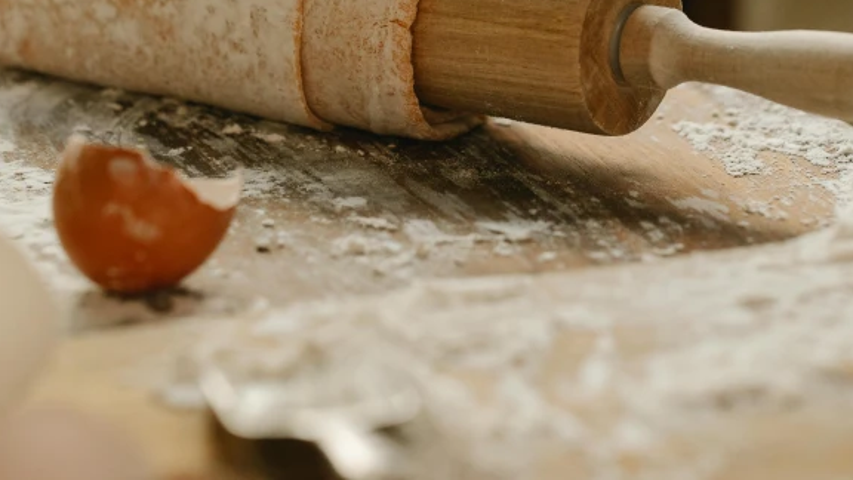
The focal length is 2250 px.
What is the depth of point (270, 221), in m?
0.694
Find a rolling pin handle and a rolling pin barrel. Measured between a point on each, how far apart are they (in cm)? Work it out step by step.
Rolling pin handle: at (778, 64), depth ~ 68.2 cm
Rolling pin barrel: at (535, 27), depth ~ 71.6 cm
Difference in the image plane ~ 7.3 cm
Depth difference = 71.6 - 68.2 = 3.4 cm
Total distance = sqrt(difference in the image plane**2 + depth difference**2) = sqrt(7.3**2 + 3.4**2) = 8.1 cm
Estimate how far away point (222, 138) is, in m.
0.776
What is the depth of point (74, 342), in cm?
60.9
